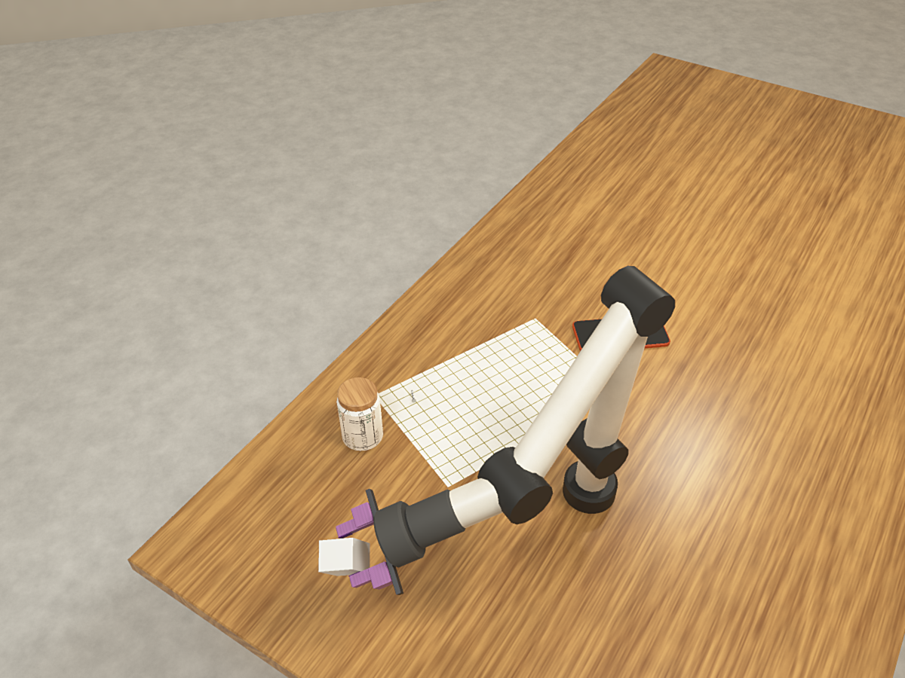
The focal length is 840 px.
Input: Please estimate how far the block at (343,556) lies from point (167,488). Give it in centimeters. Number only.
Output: 117.9
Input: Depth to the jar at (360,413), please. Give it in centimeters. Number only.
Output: 121.4
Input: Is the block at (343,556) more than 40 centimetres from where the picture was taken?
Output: yes
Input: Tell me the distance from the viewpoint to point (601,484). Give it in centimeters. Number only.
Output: 117.1
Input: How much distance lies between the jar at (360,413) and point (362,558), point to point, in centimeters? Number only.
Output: 29.6
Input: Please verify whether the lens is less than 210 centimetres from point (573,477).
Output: yes
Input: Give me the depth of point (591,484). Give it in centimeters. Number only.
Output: 116.7
